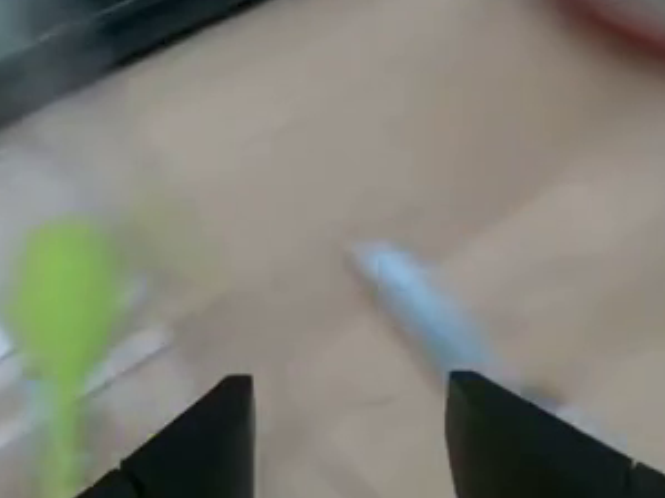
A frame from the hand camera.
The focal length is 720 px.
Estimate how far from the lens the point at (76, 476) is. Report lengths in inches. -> Approximately 10.8 in
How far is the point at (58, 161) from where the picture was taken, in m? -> Approximately 0.304 m
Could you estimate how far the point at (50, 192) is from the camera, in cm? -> Approximately 29.9 cm
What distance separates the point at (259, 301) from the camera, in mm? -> Approximately 317 mm
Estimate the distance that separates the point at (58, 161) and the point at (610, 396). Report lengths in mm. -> Approximately 284 mm
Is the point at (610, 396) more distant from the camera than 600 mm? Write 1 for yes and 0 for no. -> 0
